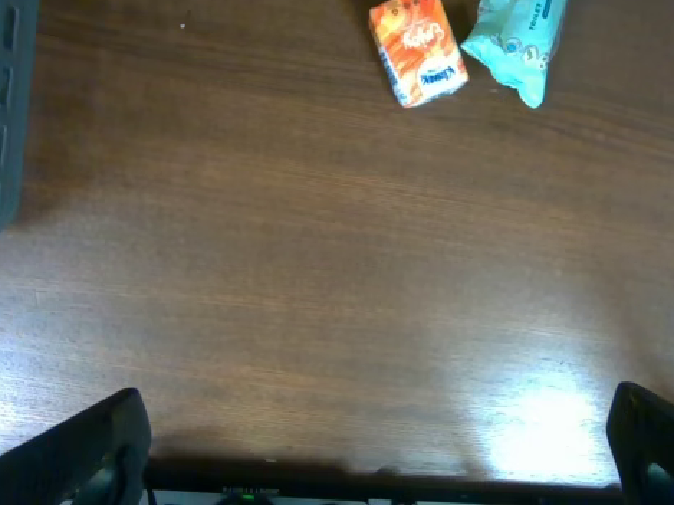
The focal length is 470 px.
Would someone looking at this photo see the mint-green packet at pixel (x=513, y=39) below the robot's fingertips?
no

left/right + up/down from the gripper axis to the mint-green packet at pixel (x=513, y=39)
right 9.6 cm, then up 5.9 cm

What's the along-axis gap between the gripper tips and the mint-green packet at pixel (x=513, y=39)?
29.9 cm

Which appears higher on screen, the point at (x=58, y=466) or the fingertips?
the fingertips

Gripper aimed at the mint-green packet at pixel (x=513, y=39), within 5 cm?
no

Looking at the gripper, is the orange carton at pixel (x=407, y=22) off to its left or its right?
right

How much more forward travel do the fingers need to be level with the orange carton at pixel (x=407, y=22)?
30.6 cm

